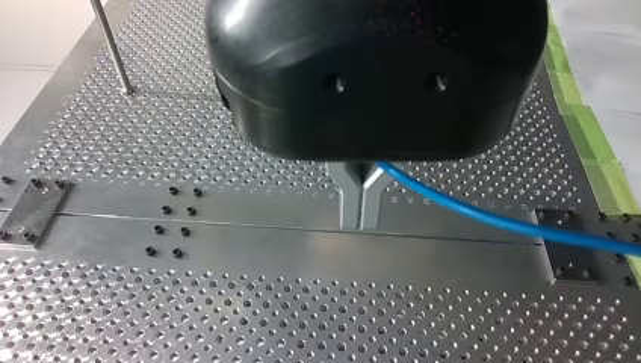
point (188, 29) observed depth: 82 centimeters
point (531, 136) z distance from camera: 66 centimeters
depth excess of point (209, 64) over point (570, 200): 17 centimeters
dist point (188, 29) to point (522, 195): 62 centimeters
